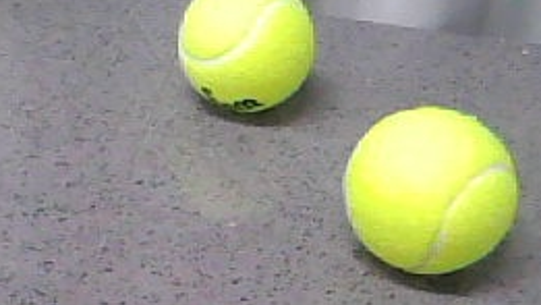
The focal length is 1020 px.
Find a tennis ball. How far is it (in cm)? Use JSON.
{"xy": [428, 179], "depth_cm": 38.4}
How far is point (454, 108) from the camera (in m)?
0.541
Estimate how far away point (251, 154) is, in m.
0.483
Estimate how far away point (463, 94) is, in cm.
55.6
